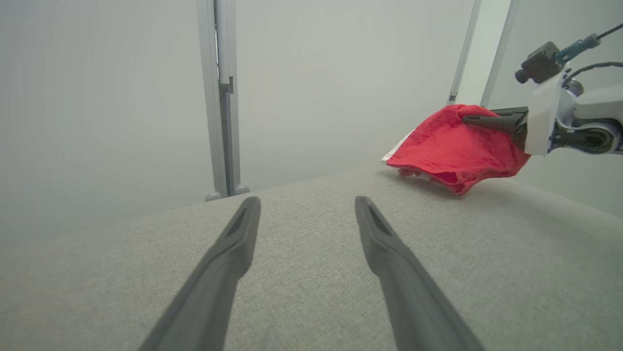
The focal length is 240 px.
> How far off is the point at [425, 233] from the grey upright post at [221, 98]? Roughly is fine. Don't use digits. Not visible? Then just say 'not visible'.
Forty-nine centimetres
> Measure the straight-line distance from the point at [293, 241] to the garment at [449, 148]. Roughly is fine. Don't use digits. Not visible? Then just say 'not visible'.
Twenty-nine centimetres
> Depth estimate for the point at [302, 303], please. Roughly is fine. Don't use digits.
Sixteen centimetres
